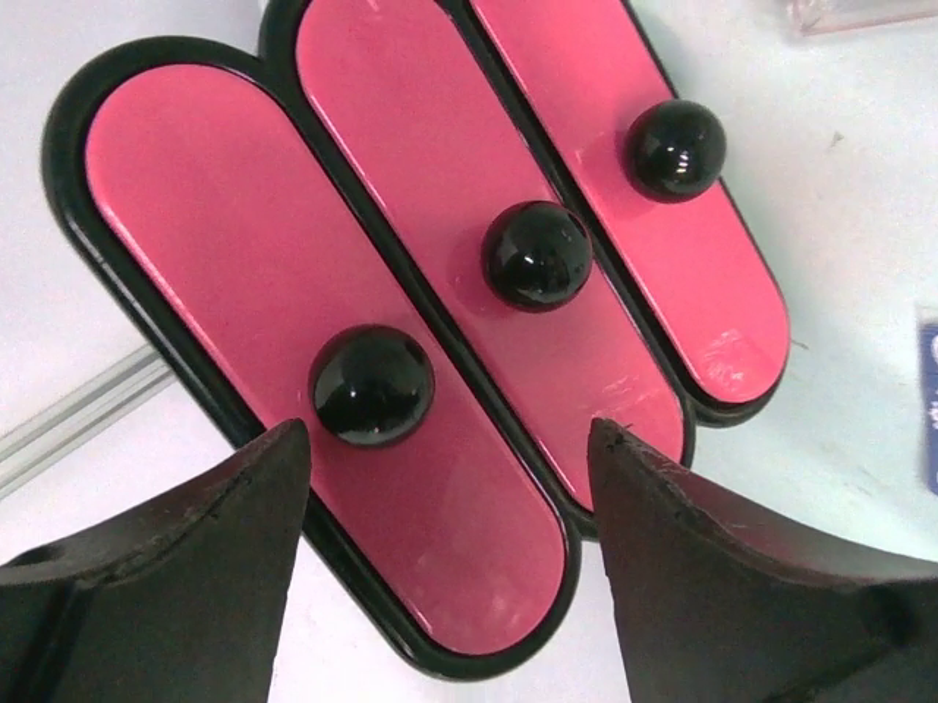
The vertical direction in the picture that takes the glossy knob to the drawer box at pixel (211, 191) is up.
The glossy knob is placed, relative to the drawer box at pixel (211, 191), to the right in this shot.
